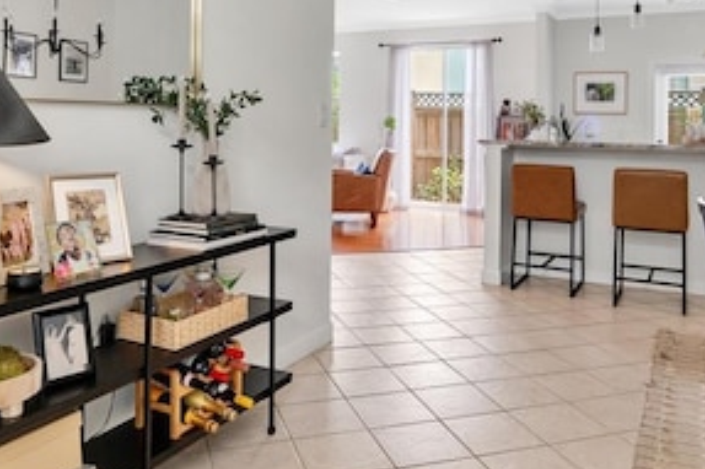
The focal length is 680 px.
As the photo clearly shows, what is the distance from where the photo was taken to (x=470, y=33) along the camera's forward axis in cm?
922

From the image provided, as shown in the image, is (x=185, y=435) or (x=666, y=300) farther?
(x=666, y=300)

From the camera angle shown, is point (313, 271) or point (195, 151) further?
point (313, 271)

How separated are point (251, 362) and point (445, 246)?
4.00 meters

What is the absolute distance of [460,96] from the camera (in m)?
9.43

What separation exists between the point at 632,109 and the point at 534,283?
14.9ft

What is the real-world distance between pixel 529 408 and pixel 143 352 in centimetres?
169

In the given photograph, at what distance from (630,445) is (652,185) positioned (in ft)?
7.90

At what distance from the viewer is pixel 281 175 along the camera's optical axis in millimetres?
3274

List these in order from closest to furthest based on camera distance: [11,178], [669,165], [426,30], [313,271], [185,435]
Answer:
[11,178]
[185,435]
[313,271]
[669,165]
[426,30]

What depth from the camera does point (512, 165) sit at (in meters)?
5.26

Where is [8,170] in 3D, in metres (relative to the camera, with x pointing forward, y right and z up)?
(1.98, -1.00, 0.20)

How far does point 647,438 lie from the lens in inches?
111

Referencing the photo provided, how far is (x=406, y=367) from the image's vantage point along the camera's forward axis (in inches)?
140

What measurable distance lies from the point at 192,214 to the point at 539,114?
4548 mm

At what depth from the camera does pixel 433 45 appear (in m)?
9.38

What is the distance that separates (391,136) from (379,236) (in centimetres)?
267

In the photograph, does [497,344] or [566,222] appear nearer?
[497,344]

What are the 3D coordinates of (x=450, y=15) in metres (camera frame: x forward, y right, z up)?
(9.00, 1.37, 3.04)

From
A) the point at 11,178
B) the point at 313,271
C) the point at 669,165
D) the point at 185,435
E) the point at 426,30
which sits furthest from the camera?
the point at 426,30

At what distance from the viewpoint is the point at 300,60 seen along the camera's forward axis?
334 centimetres

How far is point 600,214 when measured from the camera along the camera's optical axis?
17.3 feet

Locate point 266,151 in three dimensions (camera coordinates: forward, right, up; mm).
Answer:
(3153, -400, 405)
